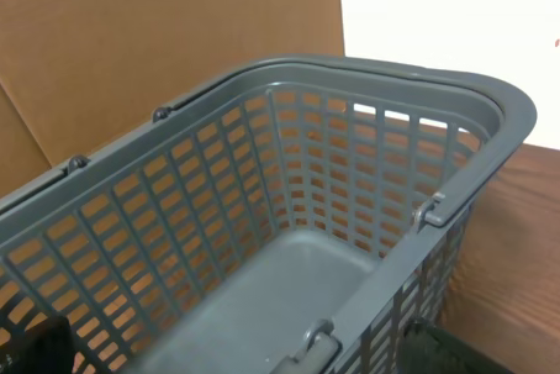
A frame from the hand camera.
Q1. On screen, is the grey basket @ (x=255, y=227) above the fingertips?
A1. Yes.

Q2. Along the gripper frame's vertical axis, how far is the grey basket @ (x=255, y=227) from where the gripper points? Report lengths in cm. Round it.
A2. Go 20 cm down.

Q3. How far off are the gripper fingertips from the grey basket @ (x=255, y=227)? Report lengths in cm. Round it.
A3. Close to 44 cm.

